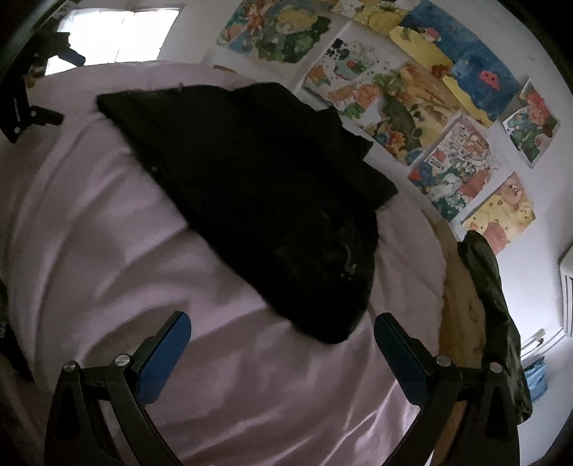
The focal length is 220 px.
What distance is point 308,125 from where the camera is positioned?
432 millimetres

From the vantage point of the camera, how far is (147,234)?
0.14 metres

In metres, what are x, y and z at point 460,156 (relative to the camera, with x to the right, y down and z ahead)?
(0.643, -0.321, 0.543)

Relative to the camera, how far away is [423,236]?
451mm

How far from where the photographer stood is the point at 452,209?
0.65 meters

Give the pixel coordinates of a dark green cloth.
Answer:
(498, 315)

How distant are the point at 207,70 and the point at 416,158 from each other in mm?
750

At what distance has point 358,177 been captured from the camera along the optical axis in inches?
17.34

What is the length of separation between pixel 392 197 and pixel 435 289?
28.8 cm

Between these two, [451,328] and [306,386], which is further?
[451,328]

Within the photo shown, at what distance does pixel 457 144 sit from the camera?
526mm

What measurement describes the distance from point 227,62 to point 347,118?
0.61 metres

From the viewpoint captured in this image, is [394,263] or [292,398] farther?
[394,263]

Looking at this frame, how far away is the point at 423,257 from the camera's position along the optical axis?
0.40 meters

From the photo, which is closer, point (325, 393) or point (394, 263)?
point (325, 393)

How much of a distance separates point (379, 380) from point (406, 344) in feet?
0.32

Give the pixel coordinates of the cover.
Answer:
(107,251)

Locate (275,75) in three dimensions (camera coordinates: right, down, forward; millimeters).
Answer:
(-29, -683, 680)

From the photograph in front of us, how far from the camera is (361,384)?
13.5 cm
